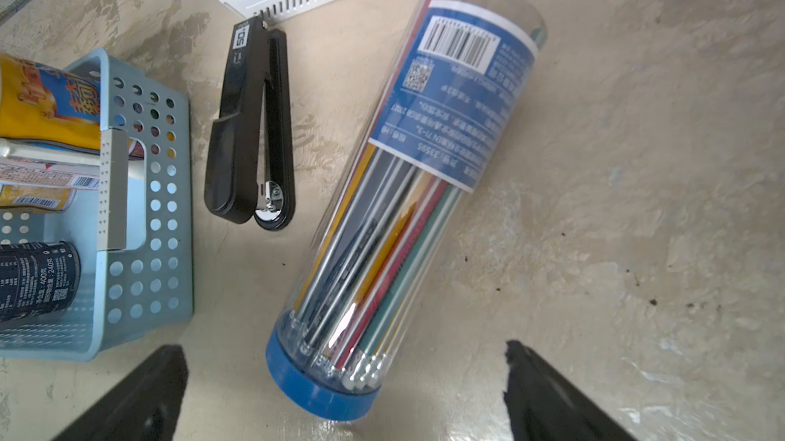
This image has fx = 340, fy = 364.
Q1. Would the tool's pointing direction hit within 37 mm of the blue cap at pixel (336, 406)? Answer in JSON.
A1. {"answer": false}

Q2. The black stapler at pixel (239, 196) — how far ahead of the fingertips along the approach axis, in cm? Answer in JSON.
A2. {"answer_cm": 12.5}

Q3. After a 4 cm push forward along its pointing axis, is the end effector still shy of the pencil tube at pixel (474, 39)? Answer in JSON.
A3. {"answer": true}

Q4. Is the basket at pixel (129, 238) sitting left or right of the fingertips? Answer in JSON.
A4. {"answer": "left"}

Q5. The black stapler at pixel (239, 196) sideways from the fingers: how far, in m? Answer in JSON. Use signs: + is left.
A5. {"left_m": 0.068}

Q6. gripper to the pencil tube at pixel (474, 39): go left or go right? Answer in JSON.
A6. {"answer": "right"}

